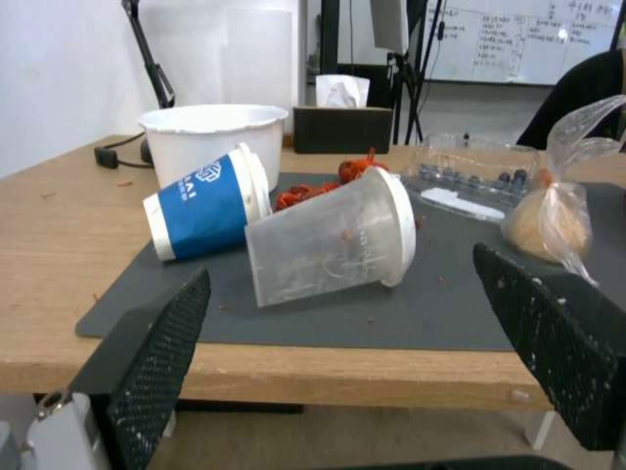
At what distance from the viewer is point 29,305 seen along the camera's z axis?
0.969 feet

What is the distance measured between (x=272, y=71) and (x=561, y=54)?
2630 millimetres

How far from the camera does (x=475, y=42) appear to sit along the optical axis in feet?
7.577

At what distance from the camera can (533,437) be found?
43.78 inches

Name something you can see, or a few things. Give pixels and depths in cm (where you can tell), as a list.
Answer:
- clear cup (333, 237)
- blue cup (205, 205): 33.6 cm

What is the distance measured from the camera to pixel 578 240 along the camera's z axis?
1.123ft

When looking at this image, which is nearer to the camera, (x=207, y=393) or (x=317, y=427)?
(x=207, y=393)

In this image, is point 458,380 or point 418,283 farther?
point 418,283

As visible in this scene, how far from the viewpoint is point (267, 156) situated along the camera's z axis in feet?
1.564

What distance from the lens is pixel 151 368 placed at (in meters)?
0.080

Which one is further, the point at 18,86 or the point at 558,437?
the point at 558,437

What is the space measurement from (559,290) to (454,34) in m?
2.663

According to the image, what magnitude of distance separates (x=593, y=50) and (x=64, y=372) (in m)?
3.304

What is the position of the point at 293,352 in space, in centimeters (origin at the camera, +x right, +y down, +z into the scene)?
(-1.4, 6.9, 25.3)

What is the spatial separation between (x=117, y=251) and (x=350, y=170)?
1.149 ft

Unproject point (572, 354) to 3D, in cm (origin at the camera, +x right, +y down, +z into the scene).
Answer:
(6.2, 2.1, 7.4)

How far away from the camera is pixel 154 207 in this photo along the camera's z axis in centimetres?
33.1

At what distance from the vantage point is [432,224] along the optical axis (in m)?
0.445
